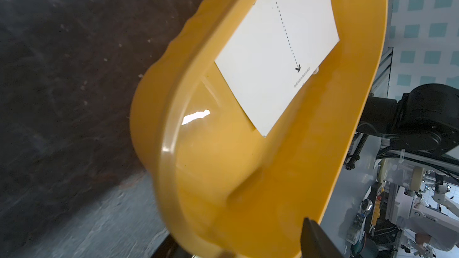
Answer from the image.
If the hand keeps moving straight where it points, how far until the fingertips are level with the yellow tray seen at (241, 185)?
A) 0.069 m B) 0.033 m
A)
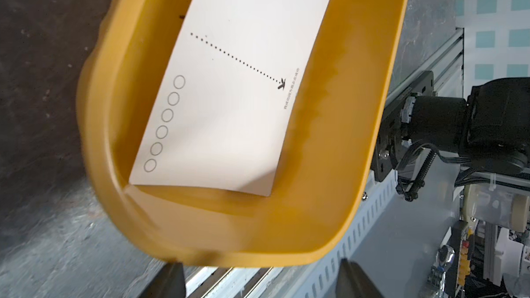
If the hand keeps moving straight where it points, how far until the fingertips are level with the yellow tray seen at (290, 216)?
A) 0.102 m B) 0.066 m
B)
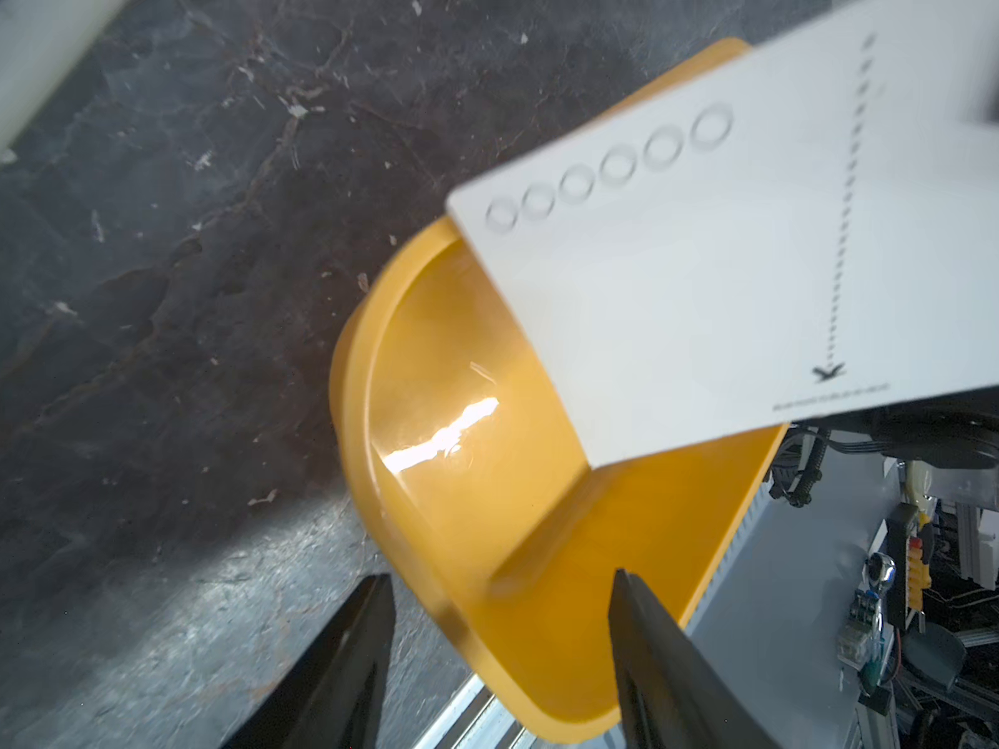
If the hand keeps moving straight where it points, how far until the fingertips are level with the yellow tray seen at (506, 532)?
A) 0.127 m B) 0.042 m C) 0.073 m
C)
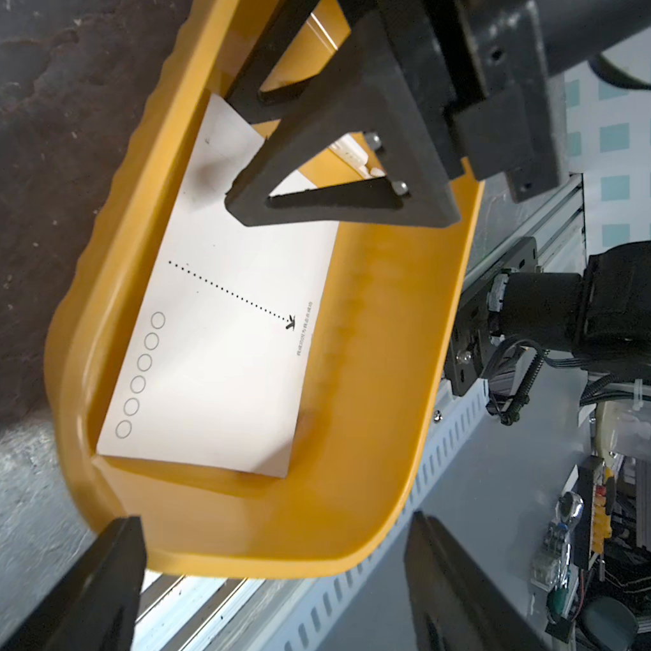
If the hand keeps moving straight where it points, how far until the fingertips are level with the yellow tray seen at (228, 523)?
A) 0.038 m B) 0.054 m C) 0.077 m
A)
